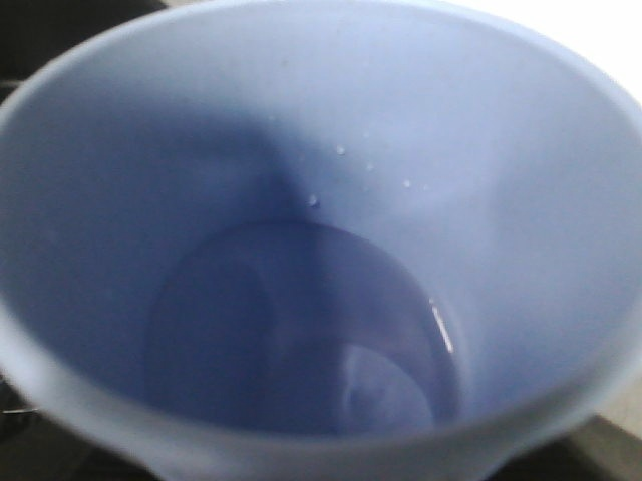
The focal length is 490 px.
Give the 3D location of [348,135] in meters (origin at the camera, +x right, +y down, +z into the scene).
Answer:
(0.006, -0.023, 0.120)

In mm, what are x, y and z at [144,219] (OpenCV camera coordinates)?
(-40, -2, 109)

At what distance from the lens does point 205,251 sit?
0.129 m

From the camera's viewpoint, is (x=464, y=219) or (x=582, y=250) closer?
(x=582, y=250)

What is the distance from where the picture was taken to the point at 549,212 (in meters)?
0.095

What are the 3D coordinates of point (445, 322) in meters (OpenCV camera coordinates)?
(0.032, 0.025, 0.132)

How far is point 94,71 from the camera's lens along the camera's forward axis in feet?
0.293

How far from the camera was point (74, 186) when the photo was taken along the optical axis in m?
0.089

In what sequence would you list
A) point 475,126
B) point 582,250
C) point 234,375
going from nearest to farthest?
point 582,250 → point 475,126 → point 234,375

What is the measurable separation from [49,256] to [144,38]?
4.3cm

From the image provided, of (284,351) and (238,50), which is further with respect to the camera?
(284,351)

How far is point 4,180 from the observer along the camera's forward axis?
0.073 metres

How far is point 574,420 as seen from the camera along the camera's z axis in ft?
0.218

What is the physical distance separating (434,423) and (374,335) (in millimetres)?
27

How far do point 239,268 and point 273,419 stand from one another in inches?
1.59

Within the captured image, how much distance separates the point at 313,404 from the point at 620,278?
0.268 ft

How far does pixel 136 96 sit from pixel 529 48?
0.247 feet

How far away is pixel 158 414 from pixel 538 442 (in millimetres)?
81

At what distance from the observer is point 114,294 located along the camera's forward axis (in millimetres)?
103

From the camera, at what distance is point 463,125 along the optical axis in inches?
4.22

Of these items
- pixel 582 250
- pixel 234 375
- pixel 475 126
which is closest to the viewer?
pixel 582 250

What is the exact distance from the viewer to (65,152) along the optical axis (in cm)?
8.7

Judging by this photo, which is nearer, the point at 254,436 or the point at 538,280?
the point at 538,280
